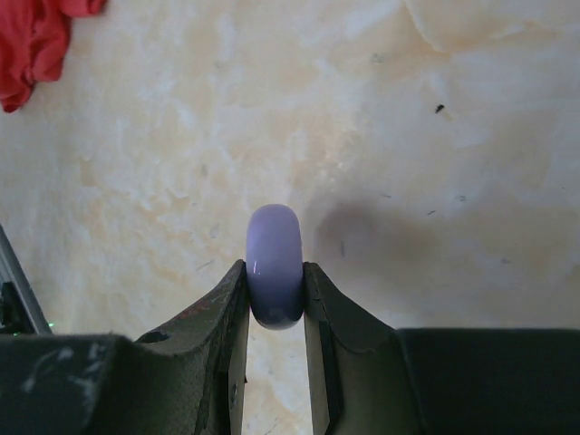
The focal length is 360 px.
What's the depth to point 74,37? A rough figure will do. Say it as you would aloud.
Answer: Twelve inches.
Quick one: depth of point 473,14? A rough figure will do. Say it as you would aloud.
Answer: Five inches.
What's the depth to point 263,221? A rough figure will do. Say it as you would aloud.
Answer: Five inches.
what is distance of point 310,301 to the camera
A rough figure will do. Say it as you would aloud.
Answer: Four inches.
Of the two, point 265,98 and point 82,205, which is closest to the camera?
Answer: Point 265,98.
